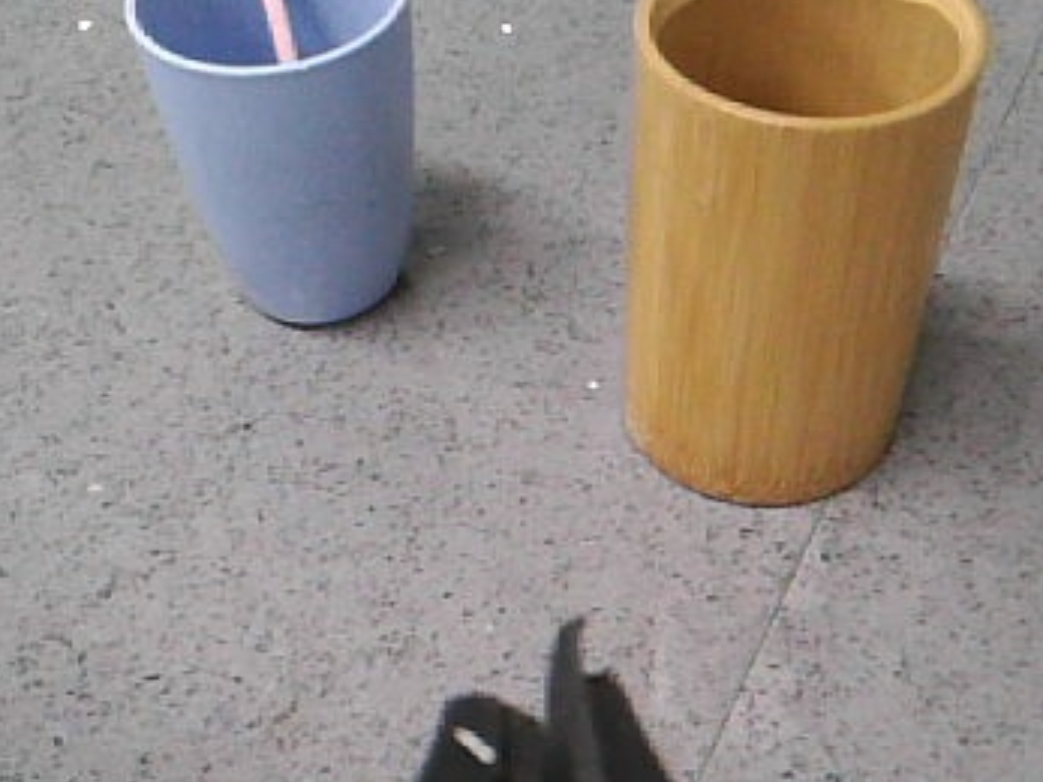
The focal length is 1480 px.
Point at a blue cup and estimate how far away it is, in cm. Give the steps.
Pixel: (296, 148)
Edge pixels: (166, 125), (413, 118)
Size in the image = √((413 − 166)² + (125 − 118)²) = 247 px
True size ≈ 7.0 cm
Distance = focal length × true size / size in the image = 1480 × 7.0 / 247 = 41.9 cm
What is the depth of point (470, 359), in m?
0.460
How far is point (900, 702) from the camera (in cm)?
37.2
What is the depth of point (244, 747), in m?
0.370
